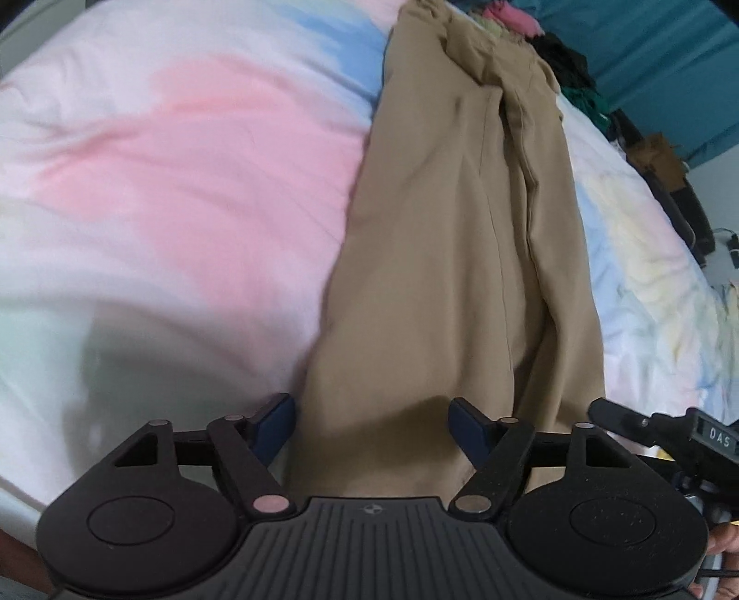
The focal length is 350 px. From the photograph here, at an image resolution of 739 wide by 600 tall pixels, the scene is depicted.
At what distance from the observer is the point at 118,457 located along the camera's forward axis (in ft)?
0.216

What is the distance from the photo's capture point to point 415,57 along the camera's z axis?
251 millimetres

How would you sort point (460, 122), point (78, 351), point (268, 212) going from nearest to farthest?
point (78, 351) → point (268, 212) → point (460, 122)

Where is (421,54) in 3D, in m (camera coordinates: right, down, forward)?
(0.045, -0.258, 0.259)

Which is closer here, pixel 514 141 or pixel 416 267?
pixel 416 267

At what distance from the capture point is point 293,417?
13.0 centimetres

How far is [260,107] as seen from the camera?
16.8 centimetres

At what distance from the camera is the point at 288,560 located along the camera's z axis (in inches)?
1.78

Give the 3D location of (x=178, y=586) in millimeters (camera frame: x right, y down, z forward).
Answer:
(-32, 43, 36)

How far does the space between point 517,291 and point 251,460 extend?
7.90 inches

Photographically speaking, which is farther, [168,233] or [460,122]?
[460,122]

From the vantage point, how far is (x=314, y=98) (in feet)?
0.616

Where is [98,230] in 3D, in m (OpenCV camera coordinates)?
(-0.121, -0.040, 0.111)

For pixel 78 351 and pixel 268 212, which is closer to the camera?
pixel 78 351

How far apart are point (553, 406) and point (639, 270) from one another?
1.308 ft

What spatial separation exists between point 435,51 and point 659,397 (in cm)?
50.3

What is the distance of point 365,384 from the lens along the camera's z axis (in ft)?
0.464

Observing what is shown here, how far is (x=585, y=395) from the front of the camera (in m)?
0.214

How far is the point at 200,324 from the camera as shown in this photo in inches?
4.97

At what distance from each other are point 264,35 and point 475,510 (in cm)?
30.4

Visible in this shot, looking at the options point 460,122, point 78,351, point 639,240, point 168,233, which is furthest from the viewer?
point 639,240

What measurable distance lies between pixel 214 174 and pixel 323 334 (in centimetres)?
9.5

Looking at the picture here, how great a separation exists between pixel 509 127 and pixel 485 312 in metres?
0.225
